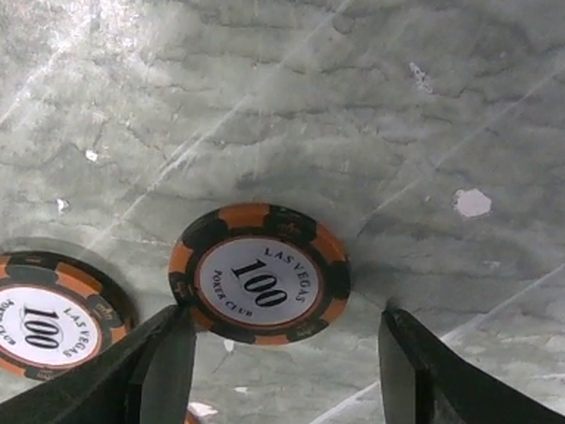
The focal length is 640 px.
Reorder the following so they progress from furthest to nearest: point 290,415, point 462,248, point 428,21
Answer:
1. point 290,415
2. point 462,248
3. point 428,21

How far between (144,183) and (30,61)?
0.030 metres

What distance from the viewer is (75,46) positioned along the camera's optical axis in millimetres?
113

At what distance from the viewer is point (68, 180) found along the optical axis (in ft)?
0.427

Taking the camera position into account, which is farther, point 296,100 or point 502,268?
point 502,268

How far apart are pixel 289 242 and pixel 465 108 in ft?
0.143

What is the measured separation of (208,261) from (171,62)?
43mm

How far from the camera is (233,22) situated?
0.356 ft

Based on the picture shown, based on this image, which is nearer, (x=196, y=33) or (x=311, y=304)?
(x=196, y=33)

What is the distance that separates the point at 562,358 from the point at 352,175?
0.076 m

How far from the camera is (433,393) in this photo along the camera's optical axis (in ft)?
0.290

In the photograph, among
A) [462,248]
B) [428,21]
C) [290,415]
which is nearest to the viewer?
[428,21]

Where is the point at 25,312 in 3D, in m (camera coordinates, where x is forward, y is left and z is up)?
(0.145, 0.058, -0.023)

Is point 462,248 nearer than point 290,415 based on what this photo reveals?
Yes

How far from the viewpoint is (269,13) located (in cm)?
10.7

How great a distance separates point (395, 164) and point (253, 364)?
2.65 inches

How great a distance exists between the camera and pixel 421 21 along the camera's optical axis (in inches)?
4.18

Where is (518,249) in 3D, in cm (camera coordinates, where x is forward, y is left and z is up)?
(13.4, -5.0, -0.8)

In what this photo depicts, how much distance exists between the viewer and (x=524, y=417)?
7.8 centimetres

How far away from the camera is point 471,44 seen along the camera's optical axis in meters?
0.108

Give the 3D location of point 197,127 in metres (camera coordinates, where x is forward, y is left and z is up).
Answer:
(0.121, 0.016, 0.016)

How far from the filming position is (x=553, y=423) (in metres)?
0.076

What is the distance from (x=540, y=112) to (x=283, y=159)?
4.8cm
